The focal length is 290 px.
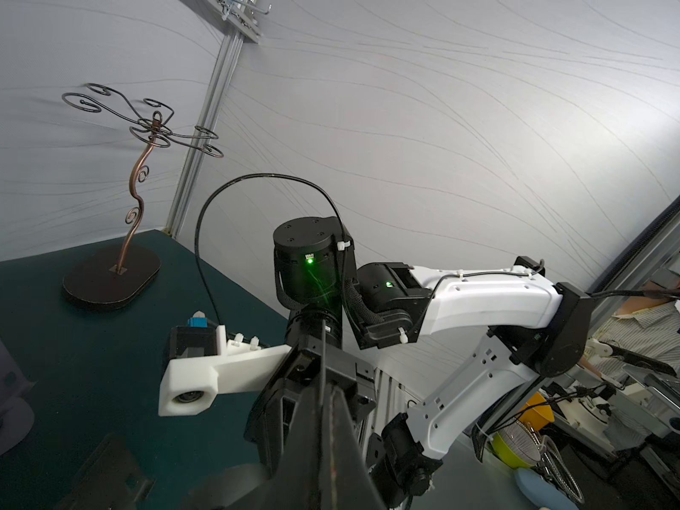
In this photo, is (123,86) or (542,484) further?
(542,484)

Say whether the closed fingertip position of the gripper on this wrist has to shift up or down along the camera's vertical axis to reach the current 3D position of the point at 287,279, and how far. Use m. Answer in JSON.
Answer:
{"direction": "up", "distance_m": 0.028}

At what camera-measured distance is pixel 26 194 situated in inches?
18.74

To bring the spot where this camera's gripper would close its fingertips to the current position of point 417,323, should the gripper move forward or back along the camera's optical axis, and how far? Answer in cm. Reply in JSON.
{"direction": "forward", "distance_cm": 18.7}

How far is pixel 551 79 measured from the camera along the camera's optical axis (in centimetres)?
58.2

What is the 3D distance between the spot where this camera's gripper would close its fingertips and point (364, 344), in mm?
171

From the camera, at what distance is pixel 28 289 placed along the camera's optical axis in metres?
0.47

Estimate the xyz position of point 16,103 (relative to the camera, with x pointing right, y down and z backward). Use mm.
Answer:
(-495, -216, -403)

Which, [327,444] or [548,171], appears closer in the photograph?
[327,444]

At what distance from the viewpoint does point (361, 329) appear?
264mm

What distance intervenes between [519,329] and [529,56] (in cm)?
51.8

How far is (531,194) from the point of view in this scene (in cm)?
63.6

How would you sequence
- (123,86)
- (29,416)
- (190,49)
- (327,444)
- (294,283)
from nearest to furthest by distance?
(327,444) < (294,283) < (29,416) < (123,86) < (190,49)

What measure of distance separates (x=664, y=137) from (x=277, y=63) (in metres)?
0.82

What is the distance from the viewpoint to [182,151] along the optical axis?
30.15 inches

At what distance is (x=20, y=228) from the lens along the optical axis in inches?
19.48

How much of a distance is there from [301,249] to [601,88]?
0.70 m

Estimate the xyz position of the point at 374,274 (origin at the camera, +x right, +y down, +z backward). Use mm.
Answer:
(35, 18, -301)

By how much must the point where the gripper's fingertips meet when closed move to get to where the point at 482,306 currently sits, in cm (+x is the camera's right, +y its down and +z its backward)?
(16.3, 0.5, -23.2)

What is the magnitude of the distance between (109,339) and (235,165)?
1.605 ft

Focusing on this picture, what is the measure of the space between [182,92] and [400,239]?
0.63 meters

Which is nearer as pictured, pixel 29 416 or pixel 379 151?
pixel 29 416

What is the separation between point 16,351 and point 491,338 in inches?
27.23

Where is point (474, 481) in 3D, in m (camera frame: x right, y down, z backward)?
(0.297, 0.469, -0.665)

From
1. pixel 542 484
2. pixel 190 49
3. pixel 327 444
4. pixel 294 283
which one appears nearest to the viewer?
pixel 327 444

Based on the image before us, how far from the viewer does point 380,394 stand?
0.73 m

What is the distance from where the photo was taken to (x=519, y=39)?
57.8cm
